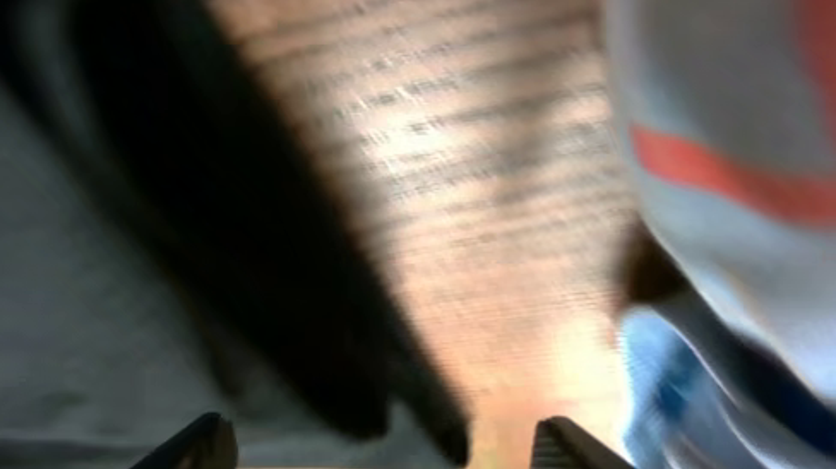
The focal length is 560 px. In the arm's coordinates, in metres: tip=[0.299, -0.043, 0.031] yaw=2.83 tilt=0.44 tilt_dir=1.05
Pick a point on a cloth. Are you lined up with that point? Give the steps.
Cloth: pixel (751, 184)
Going straight down, the gripper lands at: (400, 261)
Gap right in the image ≈ 0.030 m
Gap up in the image ≈ 0.063 m
Image right, in the arm's axes = (cos(yaw), sin(yaw)) = (cos(2.83), sin(2.83)) = (-0.952, 0.307)
Image up, in the arm's axes = (-sin(yaw), cos(yaw)) = (-0.307, -0.952)
Move = gap right × image right + gap up × image up = 0.030 × (-0.952, 0.307) + 0.063 × (-0.307, -0.952) = (-0.048, -0.051) m
New position = tip + move = (0.299, -0.043) + (-0.048, -0.051) = (0.251, -0.094) m
Distance to move = √((-0.048)² + (-0.051)²) = 0.070 m
Lined up (within 0.02 m)? 0.070 ≥ 0.02, so no
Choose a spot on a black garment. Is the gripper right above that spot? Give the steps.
Black garment: pixel (107, 283)
Going straight down, the gripper lands at: (400, 261)
Gap right in the image ≈ -0.069 m
Gap up in the image ≈ -0.012 m
Image right, in the arm's axes = (cos(yaw), sin(yaw)) = (cos(2.83), sin(2.83)) = (-0.952, 0.307)
Image up, in the arm's axes = (-sin(yaw), cos(yaw)) = (-0.307, -0.952)
Move = gap right × image right + gap up × image up = -0.069 × (-0.952, 0.307) + (-0.012) × (-0.307, -0.952) = (0.069, -0.010) m
New position = tip + move = (0.299, -0.043) + (0.069, -0.010) = (0.368, -0.053) m
Distance to move = √(0.069² + (-0.010)²) = 0.070 m
Lined up (within 0.02 m)? 0.070 ≥ 0.02, so no
